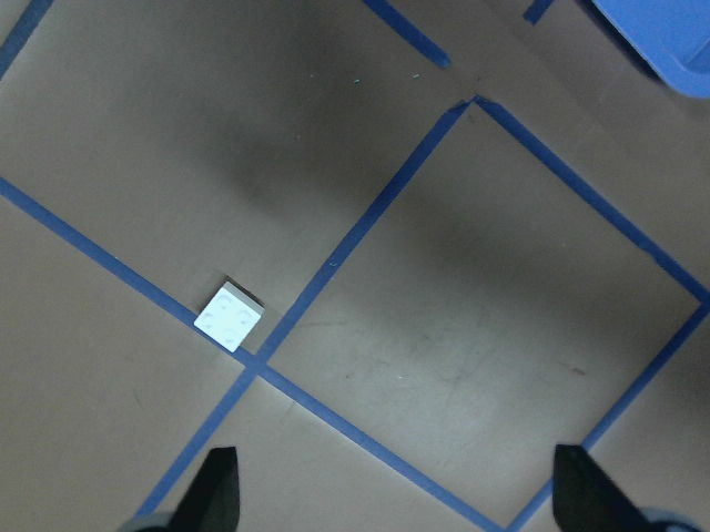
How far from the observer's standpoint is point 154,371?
0.352 m

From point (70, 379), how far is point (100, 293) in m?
0.065

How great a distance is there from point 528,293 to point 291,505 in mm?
231

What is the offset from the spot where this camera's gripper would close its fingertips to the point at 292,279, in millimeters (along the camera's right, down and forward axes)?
(-57, -49, 186)

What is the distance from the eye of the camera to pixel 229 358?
353 mm

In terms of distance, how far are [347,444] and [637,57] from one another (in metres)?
0.329

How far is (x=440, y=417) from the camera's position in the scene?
37.2cm

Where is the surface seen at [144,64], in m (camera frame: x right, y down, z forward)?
(-0.133, -0.124, 0.317)

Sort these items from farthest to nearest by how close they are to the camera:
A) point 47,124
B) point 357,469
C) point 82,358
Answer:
1. point 357,469
2. point 82,358
3. point 47,124

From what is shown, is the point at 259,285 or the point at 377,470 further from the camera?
the point at 377,470

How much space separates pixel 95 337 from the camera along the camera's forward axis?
34.5 cm

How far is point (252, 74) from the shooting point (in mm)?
322

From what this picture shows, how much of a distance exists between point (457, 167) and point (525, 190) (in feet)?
0.161

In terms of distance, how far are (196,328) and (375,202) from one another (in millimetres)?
148

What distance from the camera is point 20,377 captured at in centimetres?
34.6

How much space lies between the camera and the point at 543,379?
0.372 m

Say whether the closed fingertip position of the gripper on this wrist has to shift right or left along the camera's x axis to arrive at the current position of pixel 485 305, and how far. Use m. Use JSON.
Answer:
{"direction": "right", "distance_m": 0.076}

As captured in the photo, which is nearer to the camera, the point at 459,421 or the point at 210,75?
the point at 210,75

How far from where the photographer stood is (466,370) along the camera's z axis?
0.367 m

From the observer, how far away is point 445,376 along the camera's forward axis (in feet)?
1.202

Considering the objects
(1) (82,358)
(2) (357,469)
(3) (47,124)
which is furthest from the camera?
(2) (357,469)

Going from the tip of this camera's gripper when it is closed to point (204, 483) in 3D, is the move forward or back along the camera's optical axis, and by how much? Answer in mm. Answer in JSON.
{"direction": "back", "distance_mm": 38}

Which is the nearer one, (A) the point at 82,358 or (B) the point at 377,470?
(A) the point at 82,358

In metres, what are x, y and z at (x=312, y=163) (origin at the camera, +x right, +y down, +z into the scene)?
(-0.031, -0.066, 0.334)

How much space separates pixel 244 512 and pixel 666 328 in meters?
0.335

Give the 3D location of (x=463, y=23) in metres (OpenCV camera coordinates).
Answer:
(0.065, -0.153, 0.325)

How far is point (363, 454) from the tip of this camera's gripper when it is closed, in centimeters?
22.7
